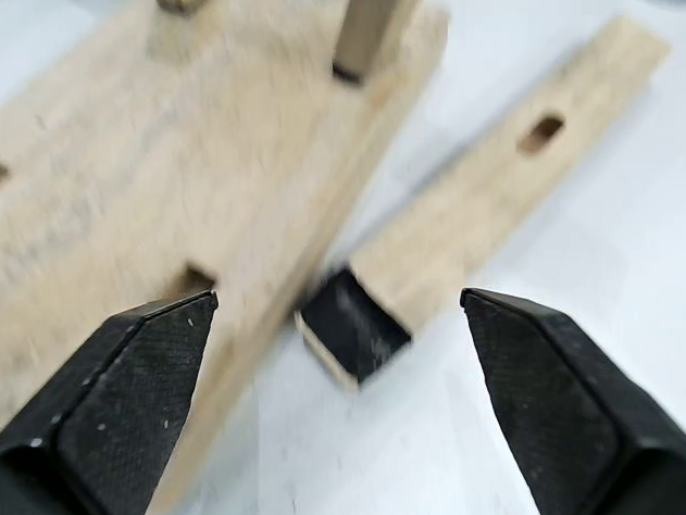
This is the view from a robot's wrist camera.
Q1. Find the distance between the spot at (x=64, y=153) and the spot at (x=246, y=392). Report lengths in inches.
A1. 4.9

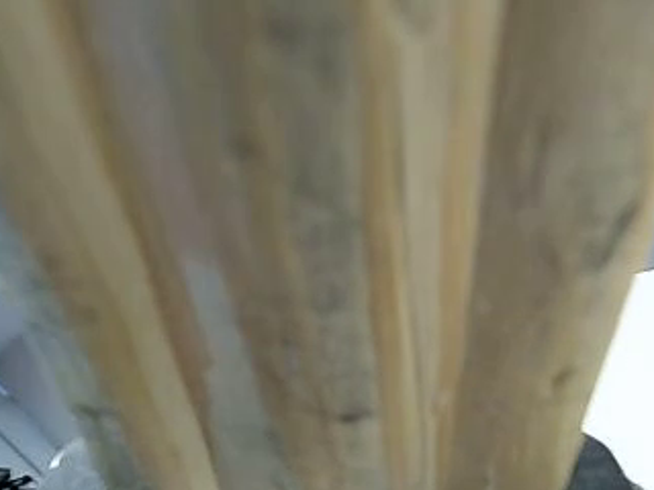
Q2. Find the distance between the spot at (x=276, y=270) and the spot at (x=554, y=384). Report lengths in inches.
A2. 1.0

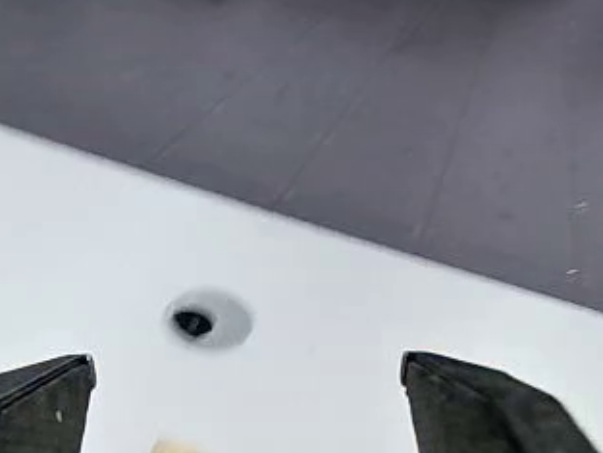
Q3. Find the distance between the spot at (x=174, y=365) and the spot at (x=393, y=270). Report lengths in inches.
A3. 7.3

